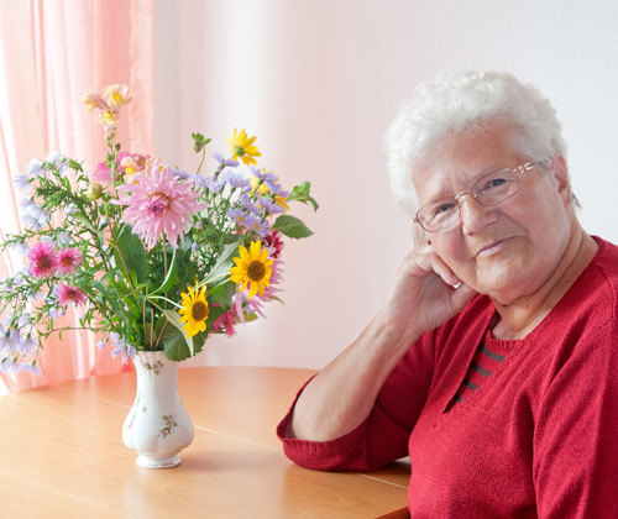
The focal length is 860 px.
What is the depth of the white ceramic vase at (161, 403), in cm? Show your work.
Opposite edges: (157, 351), (157, 468)
Physical size ≈ 19.7 cm
Apparent size = 468 - 351 = 117 px
Depth = focal length * physical size / apparent size = 860 * 19.7 / 117 = 144.8 cm
